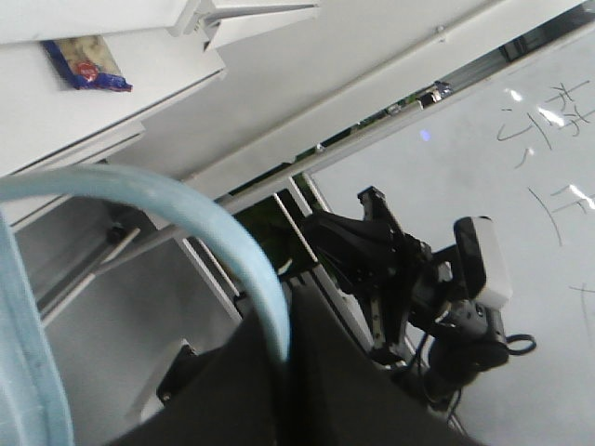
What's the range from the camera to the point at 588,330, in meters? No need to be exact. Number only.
1.14
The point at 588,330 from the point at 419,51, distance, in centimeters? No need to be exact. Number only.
83
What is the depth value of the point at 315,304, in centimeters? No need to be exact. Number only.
10
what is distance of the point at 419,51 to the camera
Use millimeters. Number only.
1257
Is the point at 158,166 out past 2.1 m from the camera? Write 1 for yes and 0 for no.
0
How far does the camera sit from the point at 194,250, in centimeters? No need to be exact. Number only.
129
